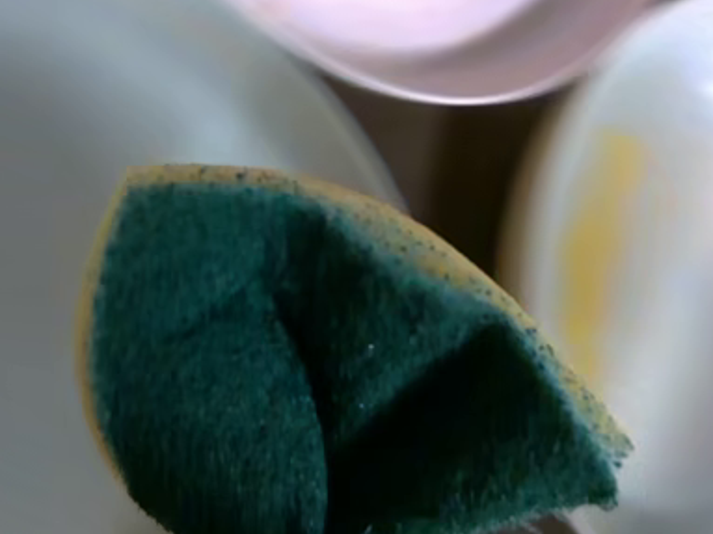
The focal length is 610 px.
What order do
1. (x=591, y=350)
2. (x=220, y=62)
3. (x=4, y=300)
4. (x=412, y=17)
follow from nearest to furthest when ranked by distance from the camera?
(x=4, y=300)
(x=220, y=62)
(x=412, y=17)
(x=591, y=350)

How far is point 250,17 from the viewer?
0.13 metres

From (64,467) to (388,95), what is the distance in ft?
0.38

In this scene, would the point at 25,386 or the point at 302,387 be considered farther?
the point at 25,386

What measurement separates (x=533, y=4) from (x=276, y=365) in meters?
0.15

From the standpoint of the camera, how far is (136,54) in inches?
4.77

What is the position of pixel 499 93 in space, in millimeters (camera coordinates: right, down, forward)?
(36, -44, 162)

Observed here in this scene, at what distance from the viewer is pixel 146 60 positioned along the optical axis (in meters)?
0.12

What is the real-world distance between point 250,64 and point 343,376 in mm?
88

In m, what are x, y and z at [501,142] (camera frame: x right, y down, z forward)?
(0.041, -0.035, 0.178)

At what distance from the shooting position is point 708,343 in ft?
0.75

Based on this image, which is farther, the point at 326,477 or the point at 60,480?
the point at 60,480

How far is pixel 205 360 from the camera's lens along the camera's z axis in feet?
0.24

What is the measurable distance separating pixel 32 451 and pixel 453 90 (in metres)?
0.13

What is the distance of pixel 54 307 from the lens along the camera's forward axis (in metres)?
0.12

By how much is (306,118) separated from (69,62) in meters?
0.05

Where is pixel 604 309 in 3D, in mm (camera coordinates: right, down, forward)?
(78, 14, 200)

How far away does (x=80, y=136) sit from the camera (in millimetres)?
119

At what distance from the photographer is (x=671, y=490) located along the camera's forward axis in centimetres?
21.8

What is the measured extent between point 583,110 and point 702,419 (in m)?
0.12

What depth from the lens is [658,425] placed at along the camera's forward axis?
0.21m

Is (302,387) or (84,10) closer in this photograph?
(302,387)

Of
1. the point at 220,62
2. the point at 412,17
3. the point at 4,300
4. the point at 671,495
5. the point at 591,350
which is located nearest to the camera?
the point at 4,300
